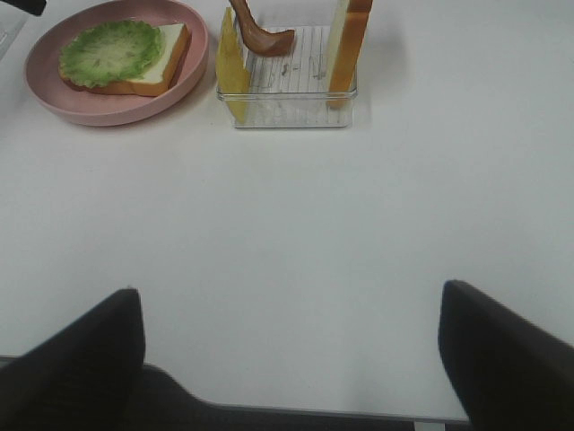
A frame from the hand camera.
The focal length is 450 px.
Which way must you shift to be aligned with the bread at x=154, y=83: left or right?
Left

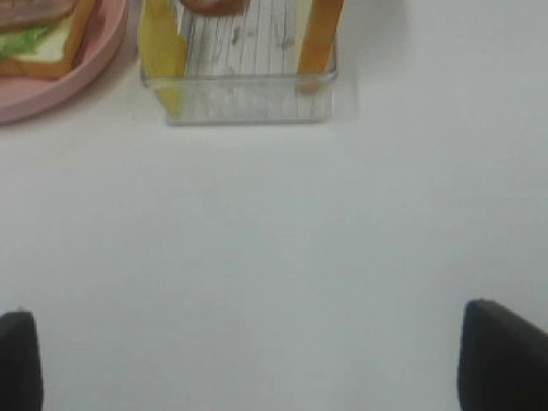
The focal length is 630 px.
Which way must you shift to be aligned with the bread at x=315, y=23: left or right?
Right

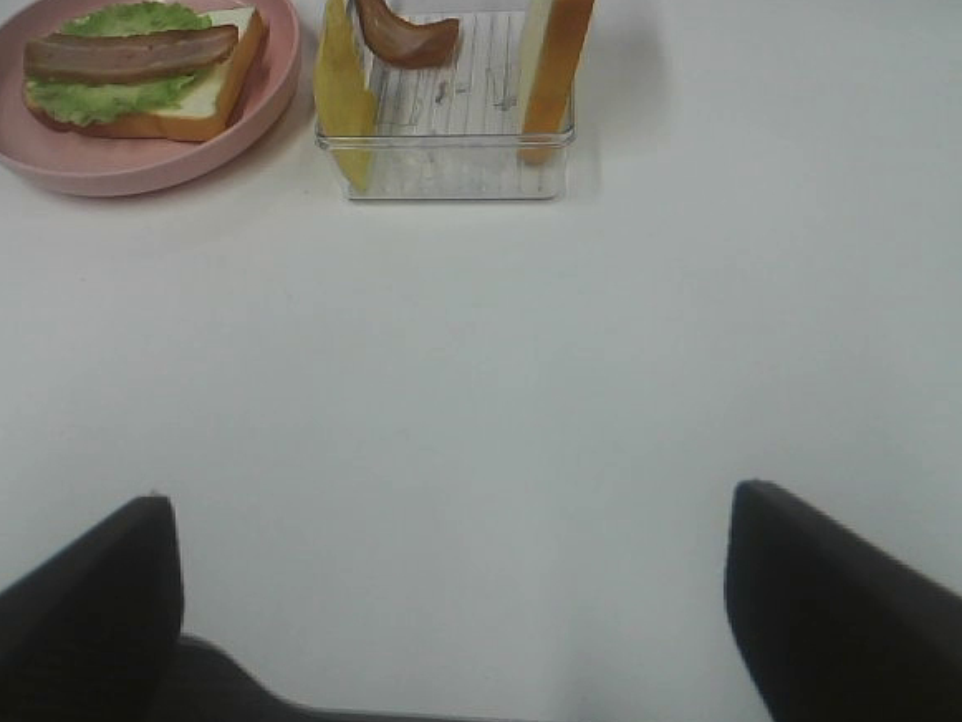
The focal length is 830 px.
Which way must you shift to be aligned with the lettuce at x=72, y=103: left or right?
Left

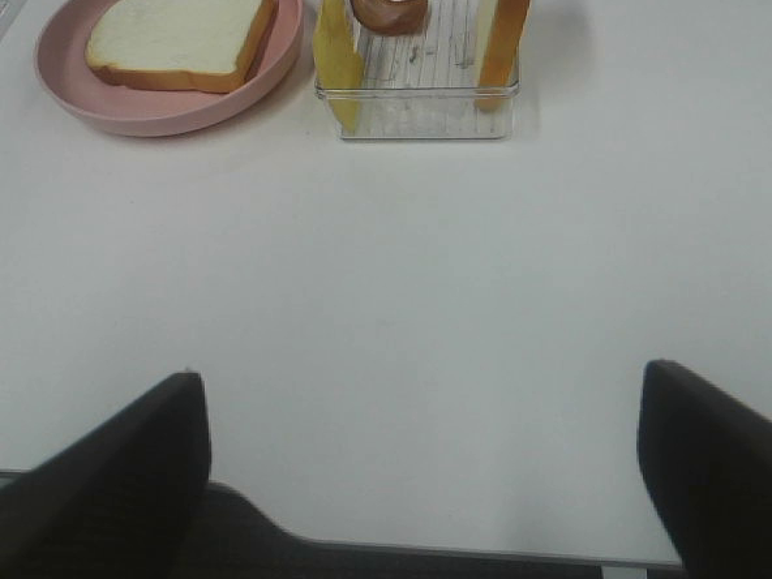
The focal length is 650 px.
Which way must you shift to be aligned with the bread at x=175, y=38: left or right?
Left

